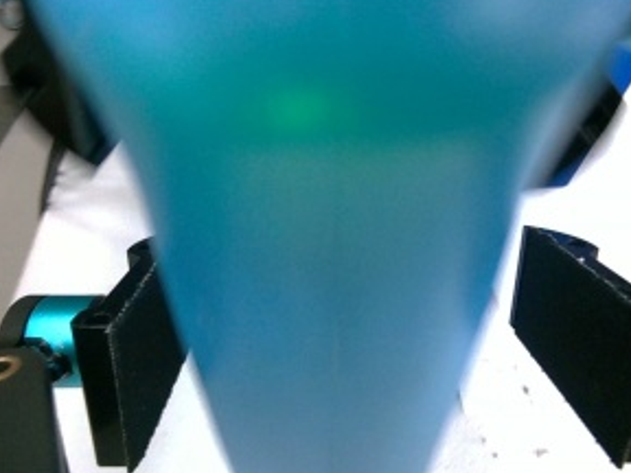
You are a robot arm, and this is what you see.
How far back from the lens is the point at (110, 342), in inches? Number only. Answer: 2.6
Out of the point at (136, 397) and the point at (581, 441), which one is the farther away? Answer: point at (581, 441)
Tell which is farther away: the point at (535, 401) or the point at (592, 307). Answer: point at (535, 401)
Which object, the point at (97, 224) or the point at (123, 458), has more distance to the camera? Answer: point at (97, 224)
If you measured straight from the point at (136, 397) to the point at (581, 441) with a ruler, what would you get, in inches? Number only. Answer: 9.8
